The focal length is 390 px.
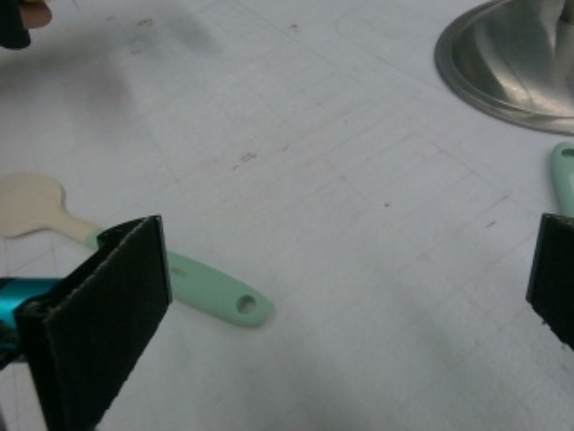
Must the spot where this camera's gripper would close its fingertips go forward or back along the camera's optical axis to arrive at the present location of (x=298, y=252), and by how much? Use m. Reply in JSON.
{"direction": "forward", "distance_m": 0.059}

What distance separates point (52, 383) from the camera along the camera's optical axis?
0.192 feet

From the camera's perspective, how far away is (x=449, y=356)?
0.130 metres

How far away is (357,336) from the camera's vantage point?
0.142 metres

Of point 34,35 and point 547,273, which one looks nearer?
point 547,273

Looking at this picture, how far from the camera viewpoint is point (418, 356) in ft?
0.434

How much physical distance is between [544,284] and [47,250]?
0.219 meters

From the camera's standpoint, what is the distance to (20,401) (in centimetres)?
15.3

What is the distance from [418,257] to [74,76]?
12.52 inches

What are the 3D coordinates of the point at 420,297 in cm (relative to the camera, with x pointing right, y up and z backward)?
(5.1, -3.1, -14.6)

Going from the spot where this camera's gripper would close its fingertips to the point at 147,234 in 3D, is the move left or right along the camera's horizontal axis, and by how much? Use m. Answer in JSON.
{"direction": "left", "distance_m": 0.044}

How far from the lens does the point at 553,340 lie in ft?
0.411

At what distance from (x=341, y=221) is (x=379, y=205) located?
1.9 cm

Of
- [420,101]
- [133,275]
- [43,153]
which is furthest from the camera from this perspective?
[43,153]

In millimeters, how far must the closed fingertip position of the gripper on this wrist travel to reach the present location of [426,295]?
56

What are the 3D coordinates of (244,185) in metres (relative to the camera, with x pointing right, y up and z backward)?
(-0.022, 0.015, -0.205)

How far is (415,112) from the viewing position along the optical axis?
0.696 feet

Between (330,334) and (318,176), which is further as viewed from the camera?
(318,176)

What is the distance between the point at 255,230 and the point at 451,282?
3.48 inches

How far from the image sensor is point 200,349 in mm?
153

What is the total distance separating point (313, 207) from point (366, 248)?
0.035m

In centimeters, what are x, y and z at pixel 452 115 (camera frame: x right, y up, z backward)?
(8.9, 5.3, -20.4)

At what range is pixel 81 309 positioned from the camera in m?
0.064

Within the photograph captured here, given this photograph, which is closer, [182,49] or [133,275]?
[133,275]

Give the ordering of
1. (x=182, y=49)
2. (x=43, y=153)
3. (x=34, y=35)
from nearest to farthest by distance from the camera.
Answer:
1. (x=43, y=153)
2. (x=182, y=49)
3. (x=34, y=35)

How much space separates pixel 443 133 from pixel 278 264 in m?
0.109

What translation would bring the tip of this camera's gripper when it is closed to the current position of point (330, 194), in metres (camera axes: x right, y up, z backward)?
(0.007, 0.016, -0.076)
